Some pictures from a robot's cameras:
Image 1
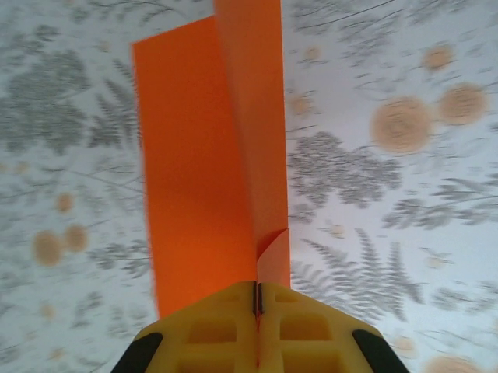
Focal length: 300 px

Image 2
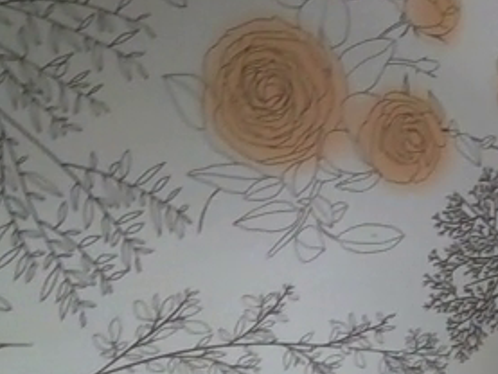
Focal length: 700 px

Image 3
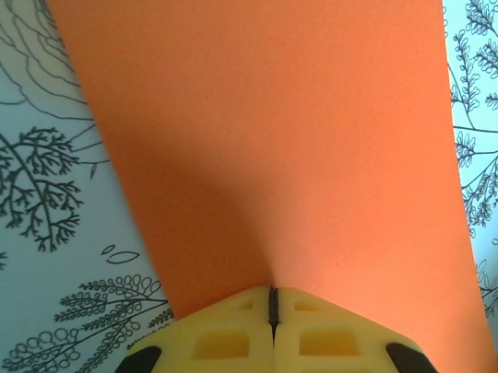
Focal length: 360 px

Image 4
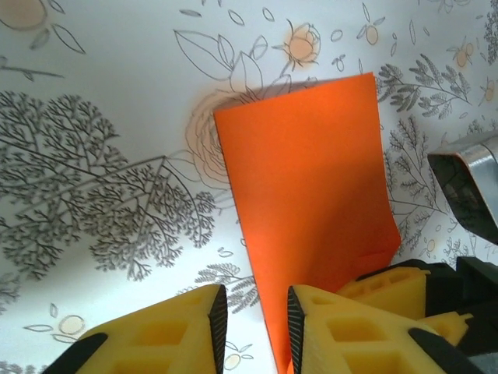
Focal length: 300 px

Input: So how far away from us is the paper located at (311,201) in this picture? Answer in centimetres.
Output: 15.1
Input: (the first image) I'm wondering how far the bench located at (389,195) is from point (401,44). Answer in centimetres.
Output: 11.2
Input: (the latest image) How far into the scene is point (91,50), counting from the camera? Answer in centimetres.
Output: 9.8
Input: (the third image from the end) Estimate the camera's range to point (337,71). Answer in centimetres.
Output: 19.3
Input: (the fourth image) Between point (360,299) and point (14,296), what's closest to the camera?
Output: point (14,296)
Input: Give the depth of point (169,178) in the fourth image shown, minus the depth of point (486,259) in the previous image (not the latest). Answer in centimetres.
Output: -2.1
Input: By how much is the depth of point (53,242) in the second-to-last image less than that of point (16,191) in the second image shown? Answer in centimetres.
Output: 9.8
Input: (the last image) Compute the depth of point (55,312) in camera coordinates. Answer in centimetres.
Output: 10.3
